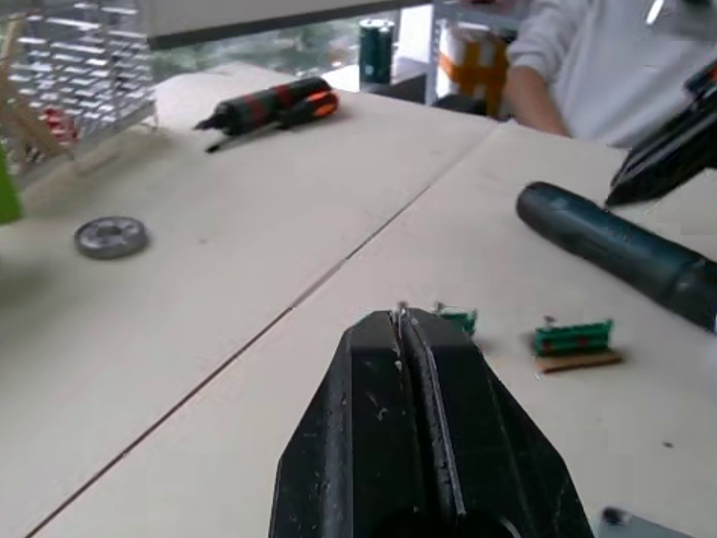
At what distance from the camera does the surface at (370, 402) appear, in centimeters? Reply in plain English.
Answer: The distance between the lens and the surface at (370, 402) is 6.9 cm.
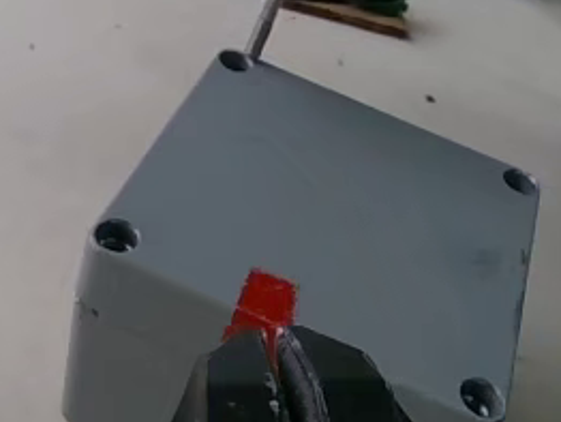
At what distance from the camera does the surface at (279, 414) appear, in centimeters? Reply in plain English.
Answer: The distance between the lens and the surface at (279, 414) is 7.3 cm.
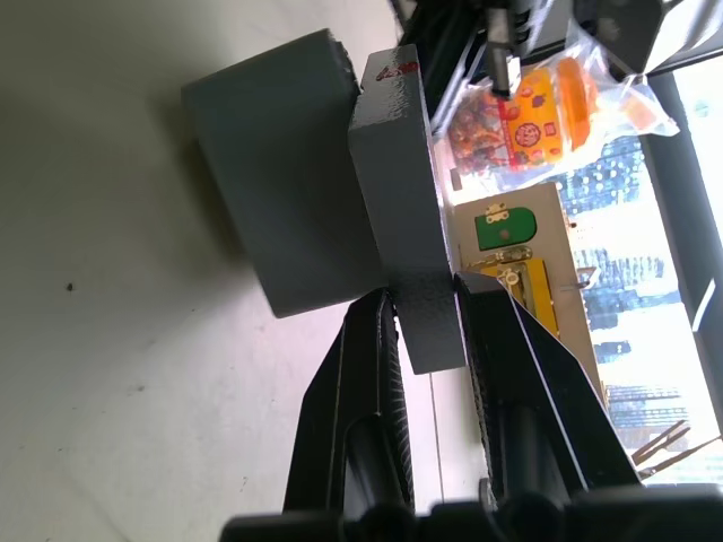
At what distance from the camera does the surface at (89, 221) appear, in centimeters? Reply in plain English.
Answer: The distance between the lens and the surface at (89, 221) is 9.7 cm.
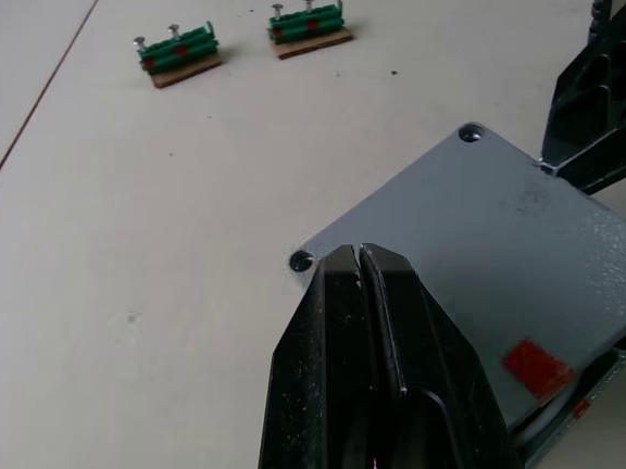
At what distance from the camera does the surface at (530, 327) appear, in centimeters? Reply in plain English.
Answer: The distance between the lens and the surface at (530, 327) is 9.9 cm.
